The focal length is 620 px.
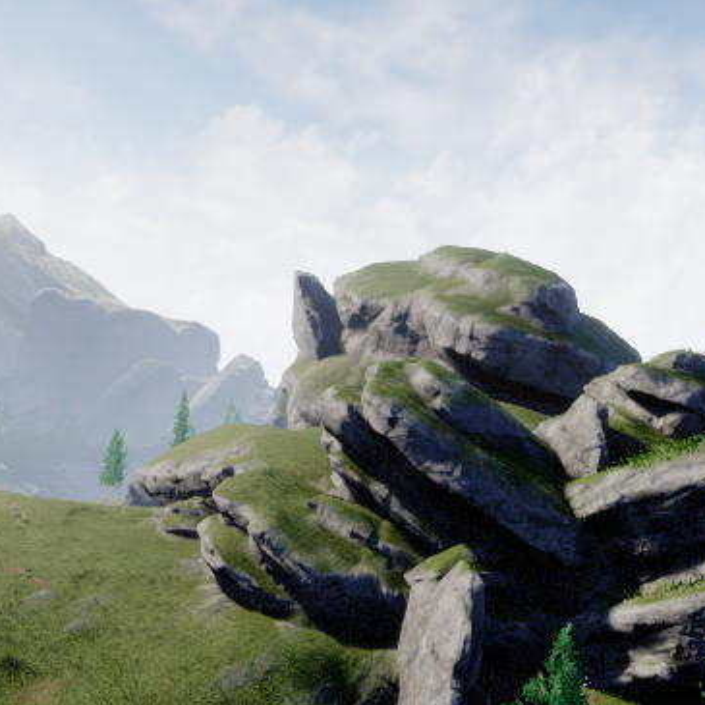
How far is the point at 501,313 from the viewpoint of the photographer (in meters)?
62.5

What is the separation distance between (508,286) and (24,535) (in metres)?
49.9

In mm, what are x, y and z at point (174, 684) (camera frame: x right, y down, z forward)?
(-8622, 16077, 28738)

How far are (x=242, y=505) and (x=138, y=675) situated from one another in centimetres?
1219

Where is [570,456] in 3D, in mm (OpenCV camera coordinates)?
(12863, 6331, 38137)

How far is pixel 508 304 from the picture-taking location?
6432cm

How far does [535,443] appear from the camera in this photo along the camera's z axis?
39379mm

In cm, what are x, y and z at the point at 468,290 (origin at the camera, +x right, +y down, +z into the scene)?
(1210, -644, 6772)

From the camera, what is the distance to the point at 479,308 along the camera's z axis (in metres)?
63.5

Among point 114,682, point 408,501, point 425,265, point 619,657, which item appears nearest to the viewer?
point 114,682

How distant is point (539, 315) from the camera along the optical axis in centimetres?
6296

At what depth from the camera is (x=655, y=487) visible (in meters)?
30.8

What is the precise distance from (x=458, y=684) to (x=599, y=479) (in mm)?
13741

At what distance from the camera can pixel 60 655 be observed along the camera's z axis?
29348mm

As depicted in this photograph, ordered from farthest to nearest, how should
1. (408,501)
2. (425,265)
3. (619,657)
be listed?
(425,265), (408,501), (619,657)

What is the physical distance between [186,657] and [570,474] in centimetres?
2399

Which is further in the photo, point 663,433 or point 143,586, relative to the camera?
point 663,433

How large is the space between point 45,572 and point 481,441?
27.6 m

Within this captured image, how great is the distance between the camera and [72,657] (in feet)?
96.6

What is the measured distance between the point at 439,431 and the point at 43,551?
2685cm

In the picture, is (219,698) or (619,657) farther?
(619,657)

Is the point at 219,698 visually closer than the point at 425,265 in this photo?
Yes

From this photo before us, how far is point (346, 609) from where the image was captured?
34776mm
